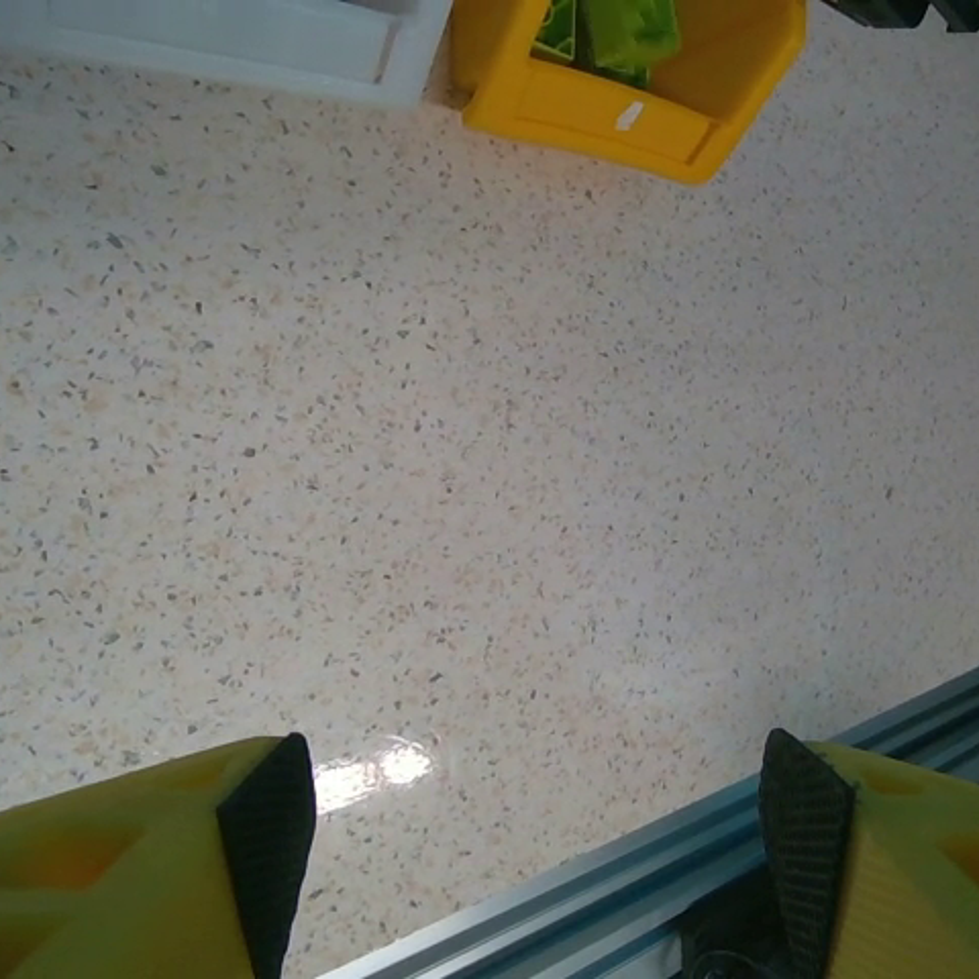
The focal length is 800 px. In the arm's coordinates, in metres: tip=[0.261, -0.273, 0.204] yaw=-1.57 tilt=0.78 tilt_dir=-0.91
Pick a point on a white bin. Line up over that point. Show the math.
White bin: pixel (225, 37)
Spot straight below the gripper: (162, 585)
Gap right in the picture ≈ 0.008 m
Gap up in the picture ≈ 0.155 m
Picture right, in the arm's axes = (cos(yaw), sin(yaw)) = (cos(-1.57), sin(-1.57)) = (0.001, -1.000)
Picture up, in the arm's axes = (-sin(yaw), cos(yaw)) = (1.000, 0.001)
Move = gap right × picture right + gap up × picture up = 0.008 × (0.001, -1.000) + 0.155 × (1.000, 0.001) = (0.155, -0.008) m
Target = tip + move = (0.261, -0.273) + (0.155, -0.008) = (0.416, -0.281) m
Length of the move = √(0.155² + (-0.008)²) = 0.155 m
Lined up already (within 0.02 m)? 0.155 ≥ 0.02, so no
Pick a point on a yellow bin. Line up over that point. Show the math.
Yellow bin: pixel (641, 113)
Spot straight below the gripper: (162, 585)
Gap right in the picture ≈ 0.160 m
Gap up in the picture ≈ 0.172 m
Picture right, in the arm's axes = (cos(yaw), sin(yaw)) = (cos(-1.57), sin(-1.57)) = (0.001, -1.000)
Picture up, in the arm's axes = (-sin(yaw), cos(yaw)) = (1.000, 0.001)
Move = gap right × picture right + gap up × picture up = 0.160 × (0.001, -1.000) + 0.172 × (1.000, 0.001) = (0.172, -0.160) m
Target = tip + move = (0.261, -0.273) + (0.172, -0.160) = (0.433, -0.433) m
Length of the move = √(0.172² + (-0.160)²) = 0.235 m
Lined up already (within 0.02 m)? 0.235 ≥ 0.02, so no
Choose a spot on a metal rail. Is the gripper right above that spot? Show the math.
Metal rail: pixel (733, 837)
Spot straight below the gripper: (162, 585)
Gap right in the picture ≈ 0.282 m
Gap up in the picture ≈ -0.159 m
Picture right, in the arm's axes = (cos(yaw), sin(yaw)) = (cos(-1.57), sin(-1.57)) = (0.001, -1.000)
Picture up, in the arm's axes = (-sin(yaw), cos(yaw)) = (1.000, 0.001)
Move = gap right × picture right + gap up × picture up = 0.282 × (0.001, -1.000) + (-0.159) × (1.000, 0.001) = (-0.159, -0.282) m
Target = tip + move = (0.261, -0.273) + (-0.159, -0.282) = (0.102, -0.555) m
Length of the move = √((-0.159)² + (-0.282)²) = 0.324 m
Lined up (within 0.02 m)? 0.324 ≥ 0.02, so no
